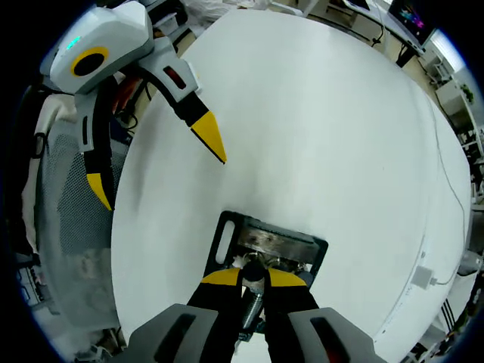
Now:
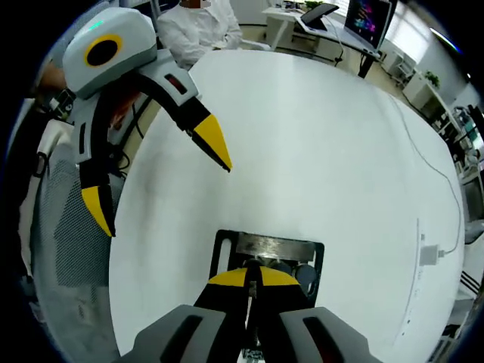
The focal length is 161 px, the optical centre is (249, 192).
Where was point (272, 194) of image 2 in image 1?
[285, 181]
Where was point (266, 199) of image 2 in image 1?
[277, 185]
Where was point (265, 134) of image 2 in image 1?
[286, 110]
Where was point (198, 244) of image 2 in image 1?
[200, 224]
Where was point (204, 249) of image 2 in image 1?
[206, 230]
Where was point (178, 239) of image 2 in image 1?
[180, 216]
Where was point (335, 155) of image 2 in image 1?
[359, 147]
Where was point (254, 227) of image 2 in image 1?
[262, 213]
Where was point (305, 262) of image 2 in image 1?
[305, 263]
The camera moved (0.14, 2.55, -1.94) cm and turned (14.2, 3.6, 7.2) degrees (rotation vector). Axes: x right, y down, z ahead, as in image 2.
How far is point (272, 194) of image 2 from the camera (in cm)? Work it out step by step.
Match in image 1: (285, 181)
Lens distortion: small
Corrected for the turn = (285, 181) rotated by (-14.2, -3.6, -7.2) degrees = (276, 217)
Shift in y = 217 - 194 = 23 px
Pixels from centre = 217 - 192 = 25 px
Depth = (focal length * move down - pixels from centre * move ahead) / shift = (161 * 2.55 - 25 * (-1.94)) / 23 = (410.55 - (-48.5)) / 23 = 459.05 / 23 = 20.0 cm
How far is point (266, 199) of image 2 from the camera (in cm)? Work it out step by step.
Match in image 1: (277, 185)
Lens distortion: small
Corrected for the turn = (277, 185) rotated by (-14.2, -3.6, -7.2) degrees = (268, 222)
Shift in y = 222 - 199 = 23 px
Pixels from centre = 222 - 192 = 30 px
Depth = (focal length * move down - pixels from centre * move ahead) / shift = (161 * 2.55 - 30 * (-1.94)) / 23 = (410.55 - (-58.2)) / 23 = 468.75 / 23 = 20.4 cm
